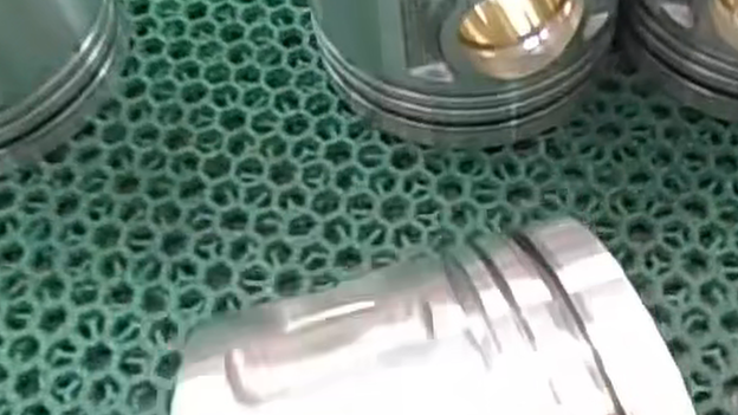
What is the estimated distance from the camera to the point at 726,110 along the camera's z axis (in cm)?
32.5

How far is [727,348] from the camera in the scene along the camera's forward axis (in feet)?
0.926

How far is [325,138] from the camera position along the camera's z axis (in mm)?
339

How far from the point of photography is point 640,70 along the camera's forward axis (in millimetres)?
341

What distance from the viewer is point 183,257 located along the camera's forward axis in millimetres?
321

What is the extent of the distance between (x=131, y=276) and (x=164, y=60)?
0.091 meters

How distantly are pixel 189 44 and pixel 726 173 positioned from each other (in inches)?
8.17

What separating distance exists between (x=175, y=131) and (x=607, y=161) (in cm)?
15.5

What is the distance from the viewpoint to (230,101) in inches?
13.85

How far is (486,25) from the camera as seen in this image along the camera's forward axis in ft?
0.975

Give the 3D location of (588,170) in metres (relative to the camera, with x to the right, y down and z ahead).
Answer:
(0.077, -0.013, 0.320)

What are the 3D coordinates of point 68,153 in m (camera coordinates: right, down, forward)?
(-0.106, -0.020, 0.348)

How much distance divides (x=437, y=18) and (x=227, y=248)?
106mm

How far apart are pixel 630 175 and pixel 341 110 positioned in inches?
4.22

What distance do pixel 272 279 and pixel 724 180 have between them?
0.157 metres

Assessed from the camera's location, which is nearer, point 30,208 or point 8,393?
point 8,393

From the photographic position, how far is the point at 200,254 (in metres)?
0.320

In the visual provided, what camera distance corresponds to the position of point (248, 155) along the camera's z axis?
33.9 centimetres

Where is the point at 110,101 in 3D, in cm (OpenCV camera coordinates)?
(-9.5, -4.0, 35.7)
